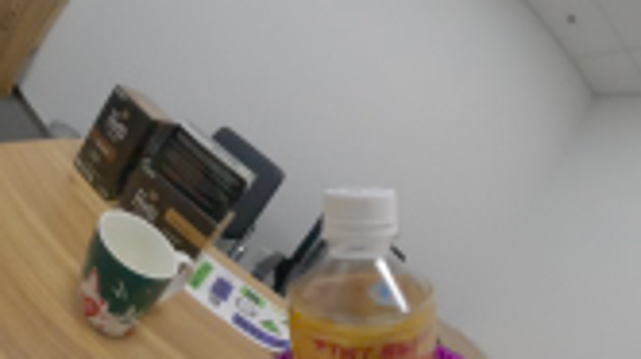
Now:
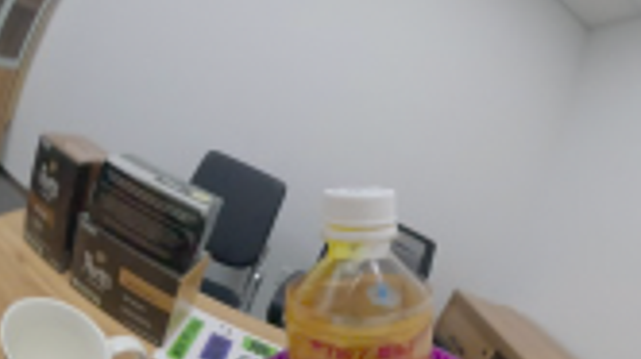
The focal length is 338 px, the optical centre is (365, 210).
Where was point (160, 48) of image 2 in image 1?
[199, 20]
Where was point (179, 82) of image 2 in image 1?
[209, 57]
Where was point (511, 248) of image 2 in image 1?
[473, 280]
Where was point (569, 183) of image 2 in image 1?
[540, 232]
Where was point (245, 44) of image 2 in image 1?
[277, 38]
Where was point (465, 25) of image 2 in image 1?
[479, 68]
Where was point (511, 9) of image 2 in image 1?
[526, 62]
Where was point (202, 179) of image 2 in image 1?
hidden
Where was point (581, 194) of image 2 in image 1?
[548, 244]
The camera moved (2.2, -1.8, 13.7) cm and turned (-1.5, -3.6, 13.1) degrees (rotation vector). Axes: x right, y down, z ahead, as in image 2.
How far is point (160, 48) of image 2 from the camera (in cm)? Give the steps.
Match in image 1: (199, 20)
Lens distortion: too large to triangulate
Estimated depth ≈ 124.2 cm
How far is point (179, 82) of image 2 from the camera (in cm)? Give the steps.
Match in image 1: (209, 57)
Lens distortion: too large to triangulate
Estimated depth ≈ 130.3 cm
